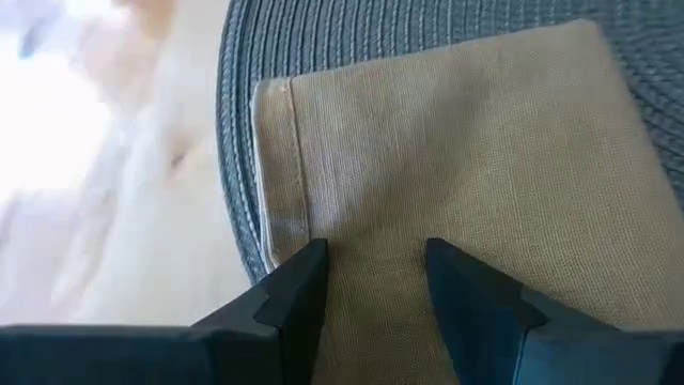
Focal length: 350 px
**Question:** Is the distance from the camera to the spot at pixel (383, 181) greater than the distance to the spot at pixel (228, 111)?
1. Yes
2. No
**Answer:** 2.

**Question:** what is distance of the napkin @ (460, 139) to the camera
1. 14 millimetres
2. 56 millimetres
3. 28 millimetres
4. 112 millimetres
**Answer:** 4.

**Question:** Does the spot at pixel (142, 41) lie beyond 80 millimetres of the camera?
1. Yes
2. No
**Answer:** 1.

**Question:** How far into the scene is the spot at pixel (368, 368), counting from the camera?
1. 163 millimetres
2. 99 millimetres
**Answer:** 2.

